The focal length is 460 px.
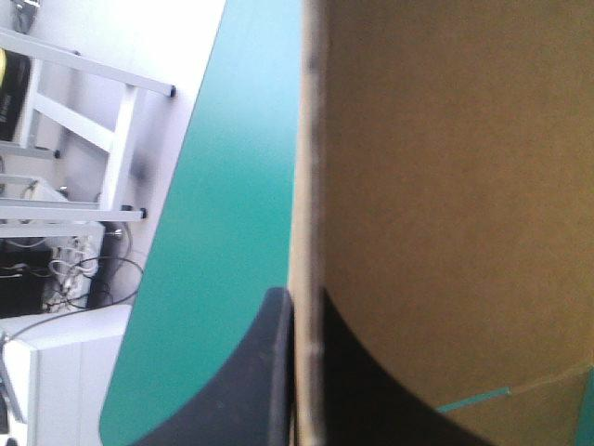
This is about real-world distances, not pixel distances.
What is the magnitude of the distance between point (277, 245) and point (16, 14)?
148.45 inches

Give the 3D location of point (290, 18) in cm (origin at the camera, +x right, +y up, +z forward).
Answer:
(-0.3, 18.9, 48.0)

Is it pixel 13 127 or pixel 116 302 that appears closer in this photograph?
pixel 116 302

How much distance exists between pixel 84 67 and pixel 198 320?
1461 millimetres

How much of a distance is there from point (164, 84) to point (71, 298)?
1.065 metres

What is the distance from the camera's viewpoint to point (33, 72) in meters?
2.993

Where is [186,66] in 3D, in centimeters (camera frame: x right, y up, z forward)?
(-44.8, 56.0, 192.9)

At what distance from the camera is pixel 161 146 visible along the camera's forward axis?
2006 millimetres

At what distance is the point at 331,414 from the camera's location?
0.213 feet

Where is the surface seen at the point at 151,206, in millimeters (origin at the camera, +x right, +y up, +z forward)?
(-621, -29, 2018)

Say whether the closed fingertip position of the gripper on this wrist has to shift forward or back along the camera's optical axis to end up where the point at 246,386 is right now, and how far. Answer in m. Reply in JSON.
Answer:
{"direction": "back", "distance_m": 0.047}

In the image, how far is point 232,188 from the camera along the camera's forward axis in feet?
1.697

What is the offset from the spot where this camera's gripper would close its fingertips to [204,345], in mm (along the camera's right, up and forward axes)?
(-103, -135, 409)

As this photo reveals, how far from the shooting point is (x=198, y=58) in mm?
1882

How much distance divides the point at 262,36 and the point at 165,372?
0.418 meters

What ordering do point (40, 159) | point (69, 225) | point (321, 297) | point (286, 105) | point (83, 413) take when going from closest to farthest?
point (321, 297), point (286, 105), point (83, 413), point (69, 225), point (40, 159)

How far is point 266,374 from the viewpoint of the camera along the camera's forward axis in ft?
0.253

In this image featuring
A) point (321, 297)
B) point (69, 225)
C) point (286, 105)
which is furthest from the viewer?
point (69, 225)

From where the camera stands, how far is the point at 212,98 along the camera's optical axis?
1.817 feet

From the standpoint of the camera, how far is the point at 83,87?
105.46 inches

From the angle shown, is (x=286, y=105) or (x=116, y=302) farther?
(x=116, y=302)

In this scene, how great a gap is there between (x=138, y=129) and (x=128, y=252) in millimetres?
561

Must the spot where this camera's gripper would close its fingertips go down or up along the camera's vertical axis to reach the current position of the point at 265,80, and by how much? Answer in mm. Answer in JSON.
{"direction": "up", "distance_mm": 161}

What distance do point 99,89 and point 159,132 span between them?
0.757 meters

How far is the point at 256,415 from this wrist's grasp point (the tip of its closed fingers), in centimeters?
5.6

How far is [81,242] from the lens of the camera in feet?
6.888

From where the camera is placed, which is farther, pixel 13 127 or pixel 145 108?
pixel 13 127
